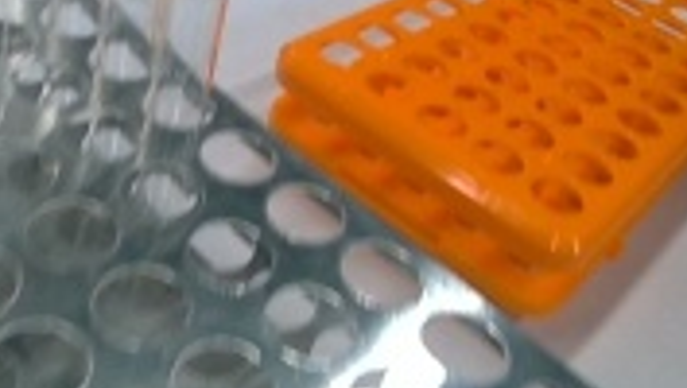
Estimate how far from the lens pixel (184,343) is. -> 16.0cm
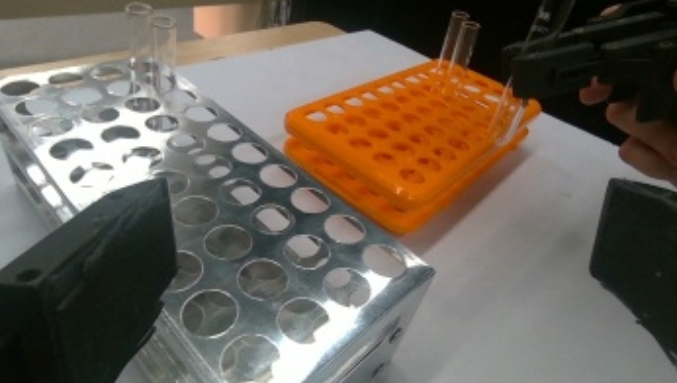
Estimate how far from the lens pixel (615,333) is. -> 26.9cm
